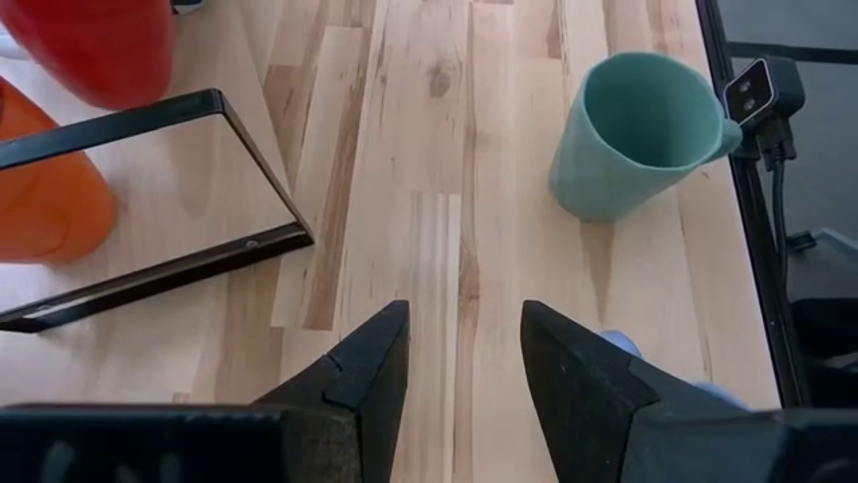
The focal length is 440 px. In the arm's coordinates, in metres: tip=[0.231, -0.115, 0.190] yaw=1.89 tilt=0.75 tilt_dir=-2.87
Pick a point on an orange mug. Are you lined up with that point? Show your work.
Orange mug: pixel (58, 201)
Going straight down, the gripper lands at: (436, 389)
Error right in the picture ≈ -0.210 m
Error up in the picture ≈ 0.088 m
Picture right, in the arm's axes = (cos(yaw), sin(yaw)) = (cos(1.89), sin(1.89)) = (-0.314, 0.949)
Picture up, in the arm's axes = (-sin(yaw), cos(yaw)) = (-0.949, -0.314)
Move = error right · picture right + error up · picture up = -0.210 · (-0.314, 0.949) + 0.088 · (-0.949, -0.314) = (-0.018, -0.227) m
New position = tip + move = (0.231, -0.115) + (-0.018, -0.227) = (0.213, -0.342) m
Distance to move = √((-0.018)² + (-0.227)²) = 0.228 m
Lined up (within 0.02 m)? 0.228 ≥ 0.02, so no
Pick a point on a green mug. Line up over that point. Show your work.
Green mug: pixel (648, 129)
Going straight down, the gripper lands at: (436, 389)
Error right in the picture ≈ 0.155 m
Error up in the picture ≈ 0.177 m
Picture right, in the arm's axes = (cos(yaw), sin(yaw)) = (cos(1.89), sin(1.89)) = (-0.314, 0.949)
Picture up, in the arm's axes = (-sin(yaw), cos(yaw)) = (-0.949, -0.314)
Move = error right · picture right + error up · picture up = 0.155 · (-0.314, 0.949) + 0.177 · (-0.949, -0.314) = (-0.217, 0.092) m
New position = tip + move = (0.231, -0.115) + (-0.217, 0.092) = (0.014, -0.023) m
Distance to move = √((-0.217)² + 0.092²) = 0.236 m
Lined up already (within 0.02 m)? 0.236 ≥ 0.02, so no
